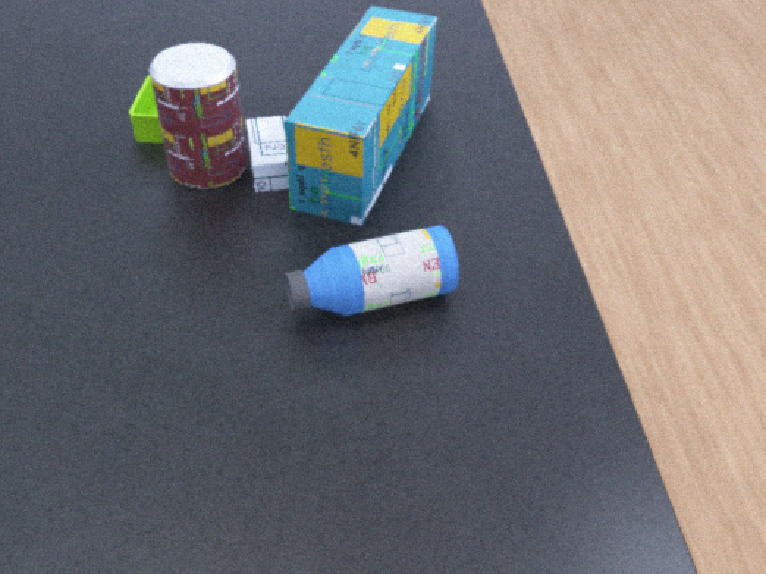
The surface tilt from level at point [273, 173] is 90°.
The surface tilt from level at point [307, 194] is 90°.
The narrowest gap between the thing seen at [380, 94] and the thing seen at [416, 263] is 6.2 centimeters.
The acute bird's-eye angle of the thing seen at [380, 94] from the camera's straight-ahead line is 16°.
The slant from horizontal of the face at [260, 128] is 0°.
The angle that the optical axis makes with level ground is 44°.
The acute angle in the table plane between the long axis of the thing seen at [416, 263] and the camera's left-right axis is 19°.
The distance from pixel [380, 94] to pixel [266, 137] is 12.5 centimeters.
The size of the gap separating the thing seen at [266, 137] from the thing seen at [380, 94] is 0.6 centimeters.
